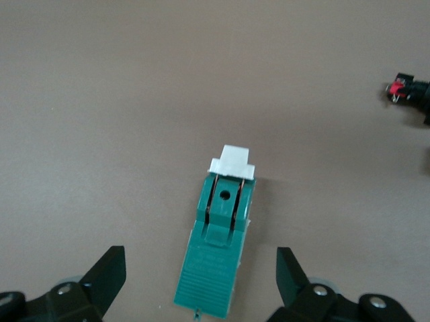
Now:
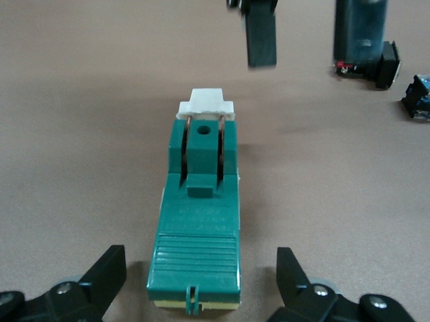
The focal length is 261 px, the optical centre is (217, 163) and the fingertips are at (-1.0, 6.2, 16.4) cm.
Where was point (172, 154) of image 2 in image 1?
[199, 212]
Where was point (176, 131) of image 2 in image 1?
[205, 188]
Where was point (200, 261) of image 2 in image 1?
[205, 294]
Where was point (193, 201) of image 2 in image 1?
[209, 248]
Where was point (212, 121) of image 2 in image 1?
[234, 183]
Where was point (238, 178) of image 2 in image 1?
[244, 234]
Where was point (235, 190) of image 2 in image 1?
[239, 246]
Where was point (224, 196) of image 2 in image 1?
[230, 248]
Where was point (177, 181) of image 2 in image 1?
[201, 228]
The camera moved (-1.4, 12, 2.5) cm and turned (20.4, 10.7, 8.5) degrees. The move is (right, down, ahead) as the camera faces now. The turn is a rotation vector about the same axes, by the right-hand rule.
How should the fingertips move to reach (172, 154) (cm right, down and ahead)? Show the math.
Same point in image 1: (199, 212)
Lens distortion: small
Corrected for the turn = (199, 212) rotated by (-20.4, -10.7, -8.5) degrees = (159, 330)
Disparity in y = 330 - 154 = 176 px
Pixels from centre = 330 - 163 = 167 px
Depth = (focal length * move down - pixels from centre * move ahead) / disparity = (261 * 12 - 167 * 2.5) / 176 = (3132 - 417.5) / 176 = 2714.5 / 176 = 15.4 cm
Right of the camera = (x - centre x) * depth / focal length = (172 - 217) * 15.4 / 261 = -2.7 cm
Down from the camera = (y - centre y) * depth / focal length = (154 - 163) * 15.4 / 261 = -0.5 cm
Offset = (right, down, depth) - fingertips = (-2.7, -0.5, 15.4) - (-1.0, 6.2, 16.4) = (-1.7, -6.7, -1.0) cm
Would the fingertips close on that exact spot? no
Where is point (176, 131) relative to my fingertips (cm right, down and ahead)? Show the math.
Same point in image 1: (205, 188)
Lens distortion: small
Corrected for the turn = (205, 188) rotated by (-20.4, -10.7, -8.5) degrees = (163, 297)
Disparity in y = 297 - 131 = 166 px
Pixels from centre = 297 - 163 = 134 px
Depth = (focal length * move down - pixels from centre * move ahead) / disparity = (261 * 12 - 134 * 2.5) / 166 = (3132 - 335) / 166 = 2797 / 166 = 16.8 cm
Right of the camera = (x - centre x) * depth / focal length = (176 - 217) * 16.8 / 261 = -2.6 cm
Down from the camera = (y - centre y) * depth / focal length = (131 - 163) * 16.8 / 261 = -2.1 cm
Offset = (right, down, depth) - fingertips = (-2.6, -2.1, 16.8) - (-1.0, 6.2, 16.4) = (-1.6, -8.3, 0.4) cm
Would the fingertips close on that exact spot? no
